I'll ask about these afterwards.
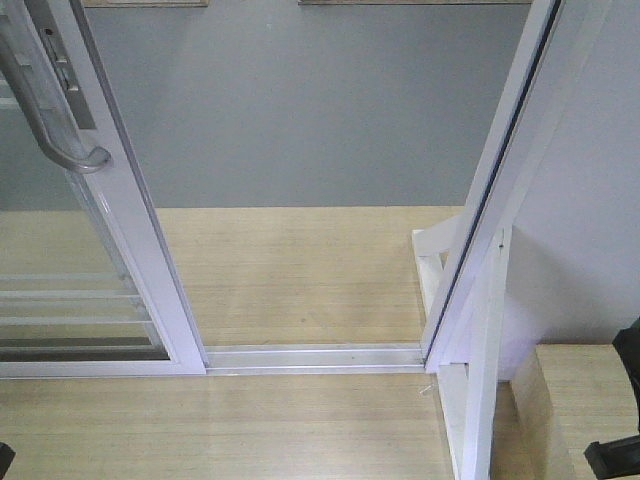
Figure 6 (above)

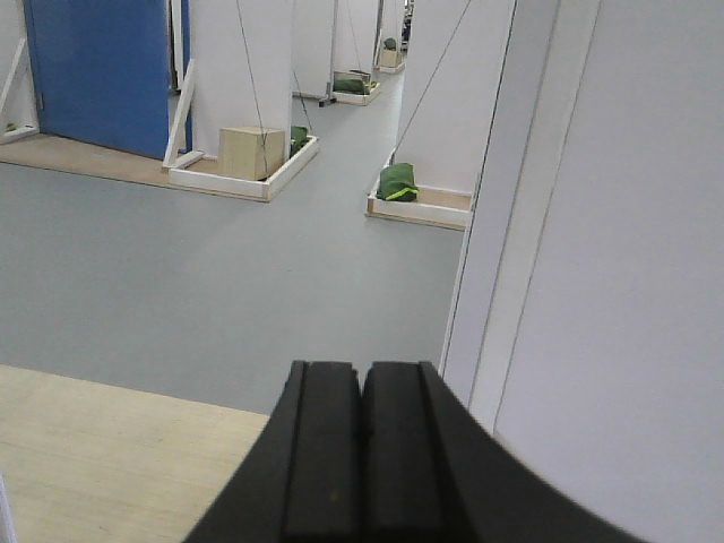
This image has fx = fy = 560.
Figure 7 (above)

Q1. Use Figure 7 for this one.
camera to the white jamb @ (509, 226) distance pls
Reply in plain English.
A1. The distance from the camera to the white jamb @ (509, 226) comes out to 2 ft.

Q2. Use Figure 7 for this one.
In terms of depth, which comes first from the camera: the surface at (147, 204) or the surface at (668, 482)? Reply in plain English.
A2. In the comparison between the surface at (147, 204) and the surface at (668, 482), the closer to the camera is the surface at (668, 482).

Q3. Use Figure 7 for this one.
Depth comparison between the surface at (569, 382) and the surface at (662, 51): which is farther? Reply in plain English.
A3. In terms of distance to the camera, between the surface at (569, 382) and the surface at (662, 51) the larger belongs to the surface at (569, 382).

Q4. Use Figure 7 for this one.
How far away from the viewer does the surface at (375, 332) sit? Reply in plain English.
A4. Measured from the camera, the surface at (375, 332) is 6 ft away.

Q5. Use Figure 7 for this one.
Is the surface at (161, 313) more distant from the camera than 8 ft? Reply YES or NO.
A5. NO

